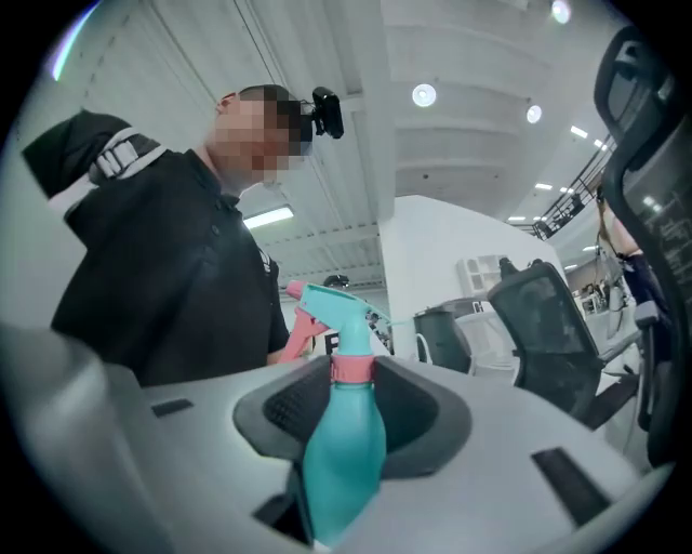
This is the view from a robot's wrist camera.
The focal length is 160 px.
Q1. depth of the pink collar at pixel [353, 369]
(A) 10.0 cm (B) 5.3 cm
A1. (A)

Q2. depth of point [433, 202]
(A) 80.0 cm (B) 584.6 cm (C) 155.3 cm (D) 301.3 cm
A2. (D)

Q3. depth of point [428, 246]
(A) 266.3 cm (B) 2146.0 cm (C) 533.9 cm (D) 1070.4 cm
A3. (A)

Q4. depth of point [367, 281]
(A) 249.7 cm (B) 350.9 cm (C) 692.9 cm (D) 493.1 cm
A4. (D)

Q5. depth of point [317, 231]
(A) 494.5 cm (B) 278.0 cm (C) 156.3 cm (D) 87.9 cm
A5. (B)

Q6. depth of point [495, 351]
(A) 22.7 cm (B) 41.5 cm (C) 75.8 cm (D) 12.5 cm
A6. (C)

